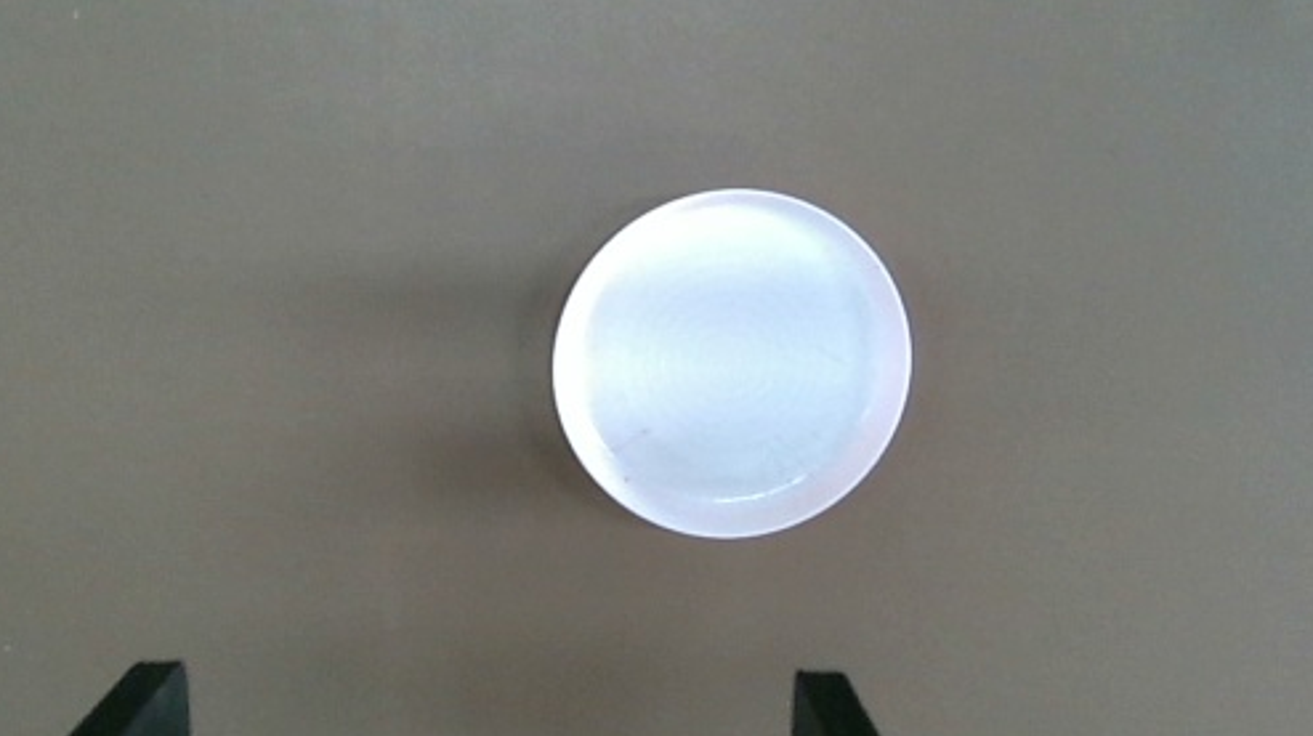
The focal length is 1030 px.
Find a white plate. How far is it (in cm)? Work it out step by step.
Pixel: (734, 330)
Edges: (606, 488), (857, 237)
Size in pixels = √((857 − 606)² + (488 − 237)²) = 355 px
Real size ≈ 18.5 cm
Depth = focal length × real size / size in pixels = 1030 × 18.5 / 355 = 53.7 cm
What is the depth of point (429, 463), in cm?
55.8
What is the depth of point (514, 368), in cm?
54.9
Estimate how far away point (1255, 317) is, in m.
0.548
